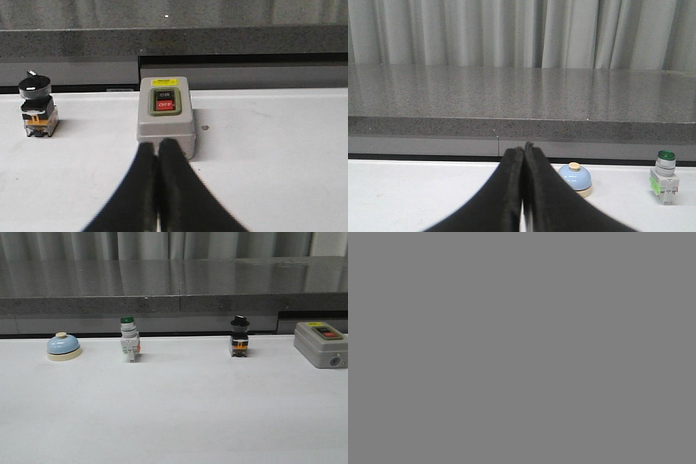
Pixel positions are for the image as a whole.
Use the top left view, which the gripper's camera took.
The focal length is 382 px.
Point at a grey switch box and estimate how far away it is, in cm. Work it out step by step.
Position in the image: (167, 118)
Edges: (138, 114), (194, 118)
Apparent span = sqrt((194 - 138)**2 + (118 - 114)**2) = 56 px
Actual span ~ 5.7 cm
Distance = focal length * actual span / apparent span = 382 * 5.7 / 56 = 38.9 cm
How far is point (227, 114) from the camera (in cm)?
47.5
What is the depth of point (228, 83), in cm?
53.5
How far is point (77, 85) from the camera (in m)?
0.548
